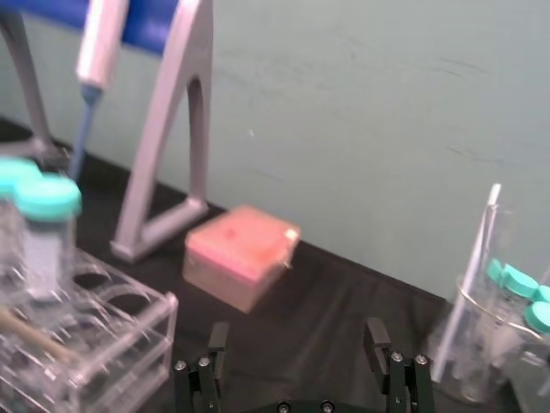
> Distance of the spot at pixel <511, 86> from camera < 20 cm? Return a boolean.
false
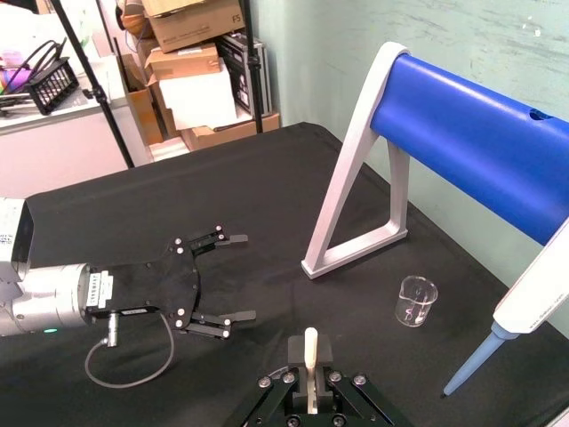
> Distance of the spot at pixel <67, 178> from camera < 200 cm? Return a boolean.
true
